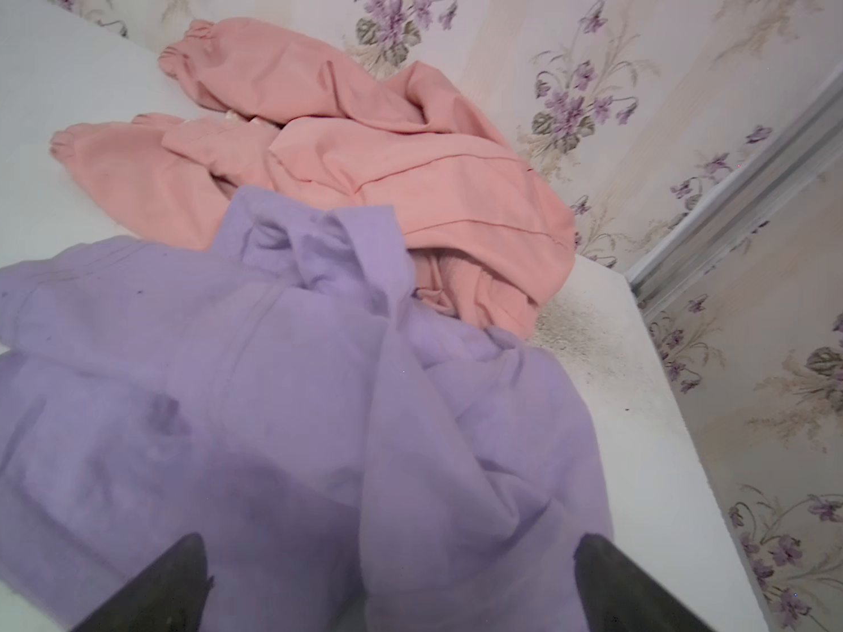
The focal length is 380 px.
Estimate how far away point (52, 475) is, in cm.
15.9
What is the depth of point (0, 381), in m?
0.173
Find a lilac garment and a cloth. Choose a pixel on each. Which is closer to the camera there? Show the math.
Lilac garment: at (240, 392), depth ≈ 15.0 cm
Cloth: at (394, 142), depth ≈ 32.7 cm
Compare the depths: 15.0 < 32.7
Answer: lilac garment
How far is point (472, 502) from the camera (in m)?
0.141
